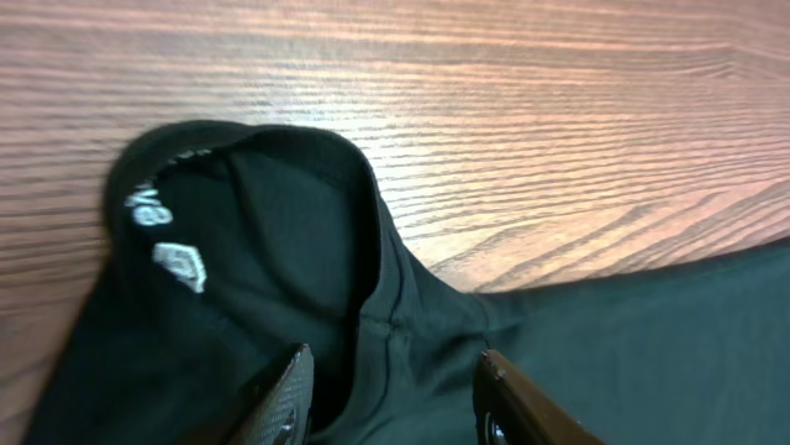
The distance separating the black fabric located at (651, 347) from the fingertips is twenty-one centimetres.
